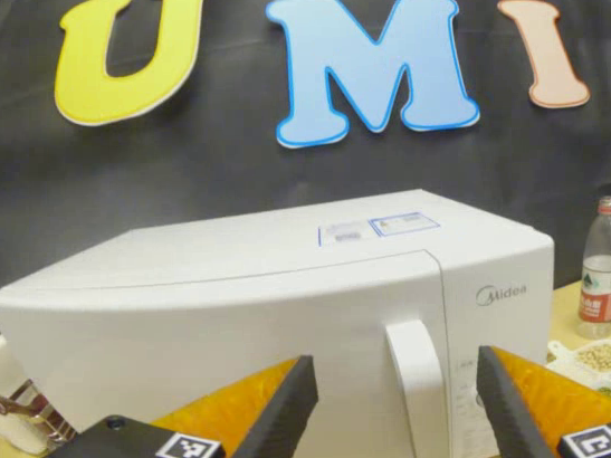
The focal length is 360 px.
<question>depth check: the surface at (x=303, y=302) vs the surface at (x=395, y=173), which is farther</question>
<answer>The surface at (x=395, y=173), I'd say.</answer>
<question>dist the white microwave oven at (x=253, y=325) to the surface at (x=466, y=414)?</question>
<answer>Around 16.6 cm, point to point.</answer>
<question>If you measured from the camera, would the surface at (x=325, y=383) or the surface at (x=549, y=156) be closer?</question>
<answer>The surface at (x=325, y=383), I think.</answer>
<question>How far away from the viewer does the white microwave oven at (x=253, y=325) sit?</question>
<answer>Depth: 18.6 cm.</answer>
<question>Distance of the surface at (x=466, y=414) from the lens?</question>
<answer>Looks like 20.5 cm.</answer>
